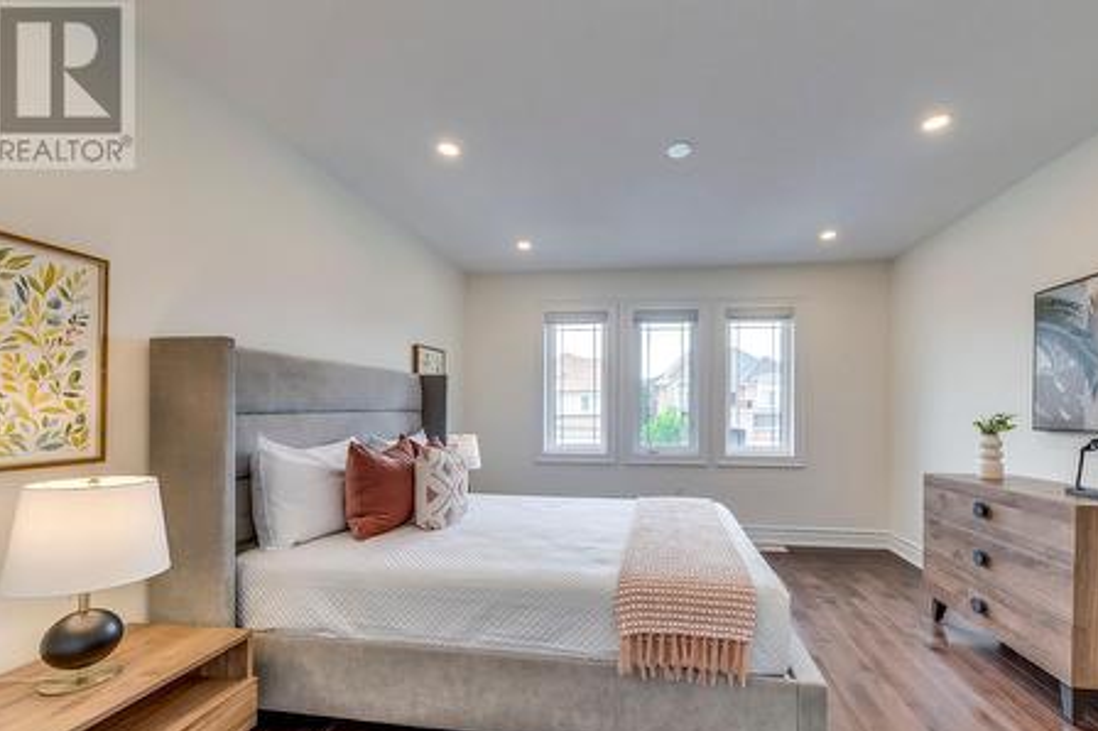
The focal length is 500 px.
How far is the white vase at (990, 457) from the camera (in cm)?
262.9
